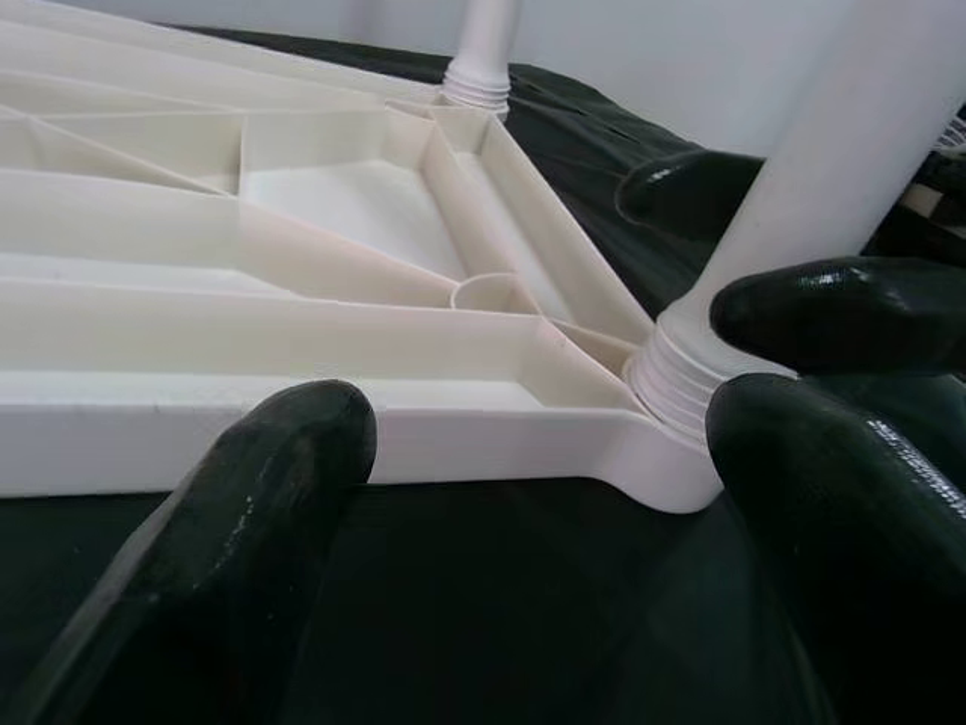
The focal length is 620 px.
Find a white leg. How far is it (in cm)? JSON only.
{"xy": [891, 83], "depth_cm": 14.4}
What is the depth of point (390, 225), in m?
0.31
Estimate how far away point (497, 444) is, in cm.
18.8
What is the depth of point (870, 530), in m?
0.07
